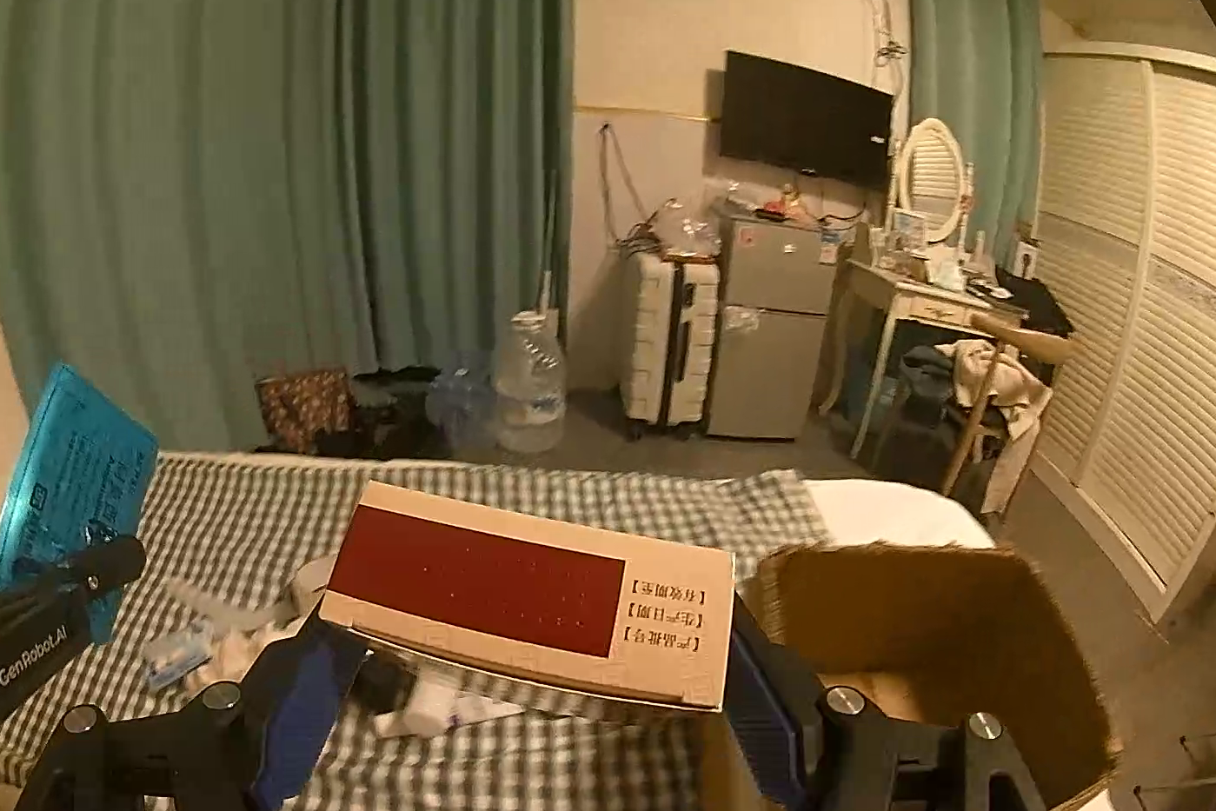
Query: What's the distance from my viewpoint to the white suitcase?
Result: 1.66 meters
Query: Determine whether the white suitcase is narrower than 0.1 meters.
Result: nope
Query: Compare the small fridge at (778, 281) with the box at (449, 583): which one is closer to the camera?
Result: the box
